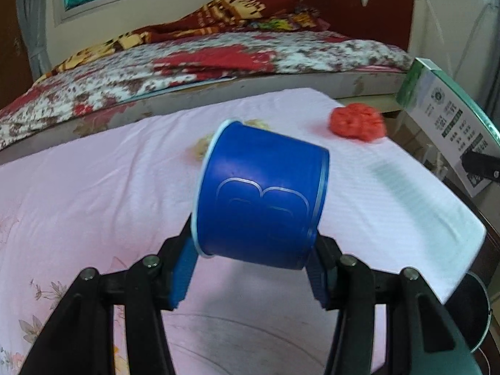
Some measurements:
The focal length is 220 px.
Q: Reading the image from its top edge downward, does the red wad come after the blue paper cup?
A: No
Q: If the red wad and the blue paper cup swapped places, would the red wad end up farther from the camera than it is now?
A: No
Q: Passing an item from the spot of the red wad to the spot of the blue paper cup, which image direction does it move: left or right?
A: Left
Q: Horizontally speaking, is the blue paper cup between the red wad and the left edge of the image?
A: Yes
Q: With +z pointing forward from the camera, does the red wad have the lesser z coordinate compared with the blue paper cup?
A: No
